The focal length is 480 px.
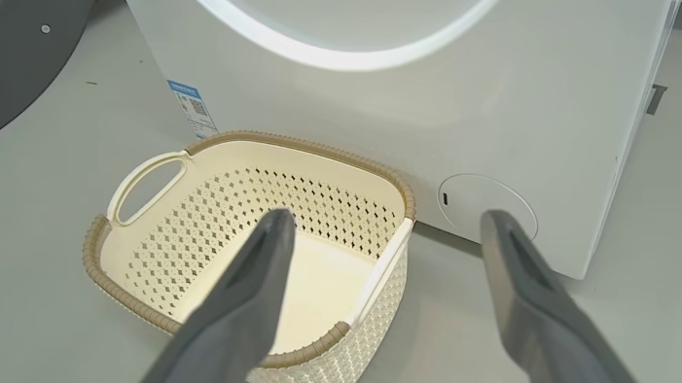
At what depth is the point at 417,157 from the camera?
0.50 metres

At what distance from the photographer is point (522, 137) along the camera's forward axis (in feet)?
1.35

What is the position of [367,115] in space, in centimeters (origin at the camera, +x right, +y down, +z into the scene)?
(2.8, -8.0, 50.2)

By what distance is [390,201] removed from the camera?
49.4cm

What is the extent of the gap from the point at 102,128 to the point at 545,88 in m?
0.81

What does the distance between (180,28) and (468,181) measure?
1.251ft

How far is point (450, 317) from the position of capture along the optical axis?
0.49m

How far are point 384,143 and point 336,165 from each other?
0.191 ft

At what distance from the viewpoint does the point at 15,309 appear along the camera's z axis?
60.4 centimetres

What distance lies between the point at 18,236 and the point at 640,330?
811mm

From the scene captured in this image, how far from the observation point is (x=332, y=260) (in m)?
0.57

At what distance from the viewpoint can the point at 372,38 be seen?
1.492ft

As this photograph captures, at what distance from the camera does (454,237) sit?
0.58m

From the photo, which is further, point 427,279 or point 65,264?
point 65,264

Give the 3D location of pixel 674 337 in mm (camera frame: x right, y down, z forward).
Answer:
(321, 141, 428)

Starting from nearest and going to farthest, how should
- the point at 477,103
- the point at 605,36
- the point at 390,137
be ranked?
the point at 605,36 < the point at 477,103 < the point at 390,137

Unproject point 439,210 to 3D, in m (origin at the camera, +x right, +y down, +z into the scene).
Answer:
(0.112, 0.021, 0.539)

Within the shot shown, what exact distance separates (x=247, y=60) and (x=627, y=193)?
487 mm

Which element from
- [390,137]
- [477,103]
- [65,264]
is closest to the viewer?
[477,103]

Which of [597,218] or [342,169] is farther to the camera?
[342,169]

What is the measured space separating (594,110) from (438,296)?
25.4cm

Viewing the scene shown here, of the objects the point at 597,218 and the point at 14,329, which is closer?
the point at 597,218

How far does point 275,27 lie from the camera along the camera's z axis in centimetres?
51.8
